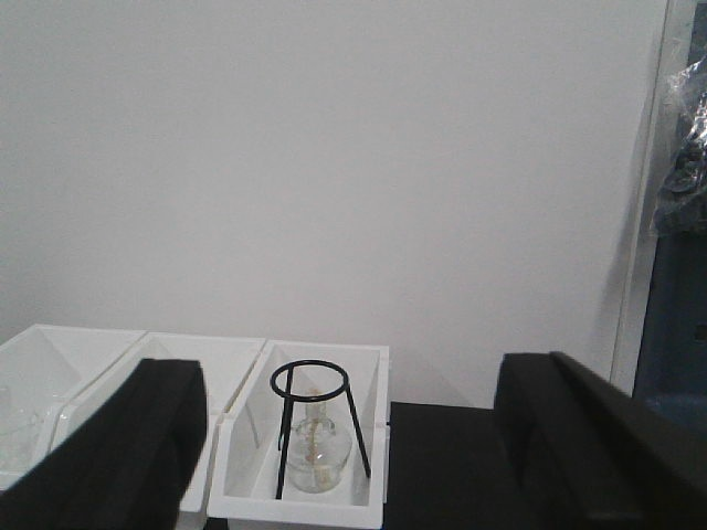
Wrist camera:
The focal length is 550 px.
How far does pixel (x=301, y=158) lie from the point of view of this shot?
69.2 centimetres

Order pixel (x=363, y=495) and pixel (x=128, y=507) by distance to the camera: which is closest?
Pixel (x=128, y=507)

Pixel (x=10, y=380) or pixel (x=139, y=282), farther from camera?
Pixel (x=139, y=282)

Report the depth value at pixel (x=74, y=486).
7.3 centimetres

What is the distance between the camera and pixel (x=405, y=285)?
72.1 centimetres

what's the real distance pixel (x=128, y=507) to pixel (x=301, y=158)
64.0 centimetres

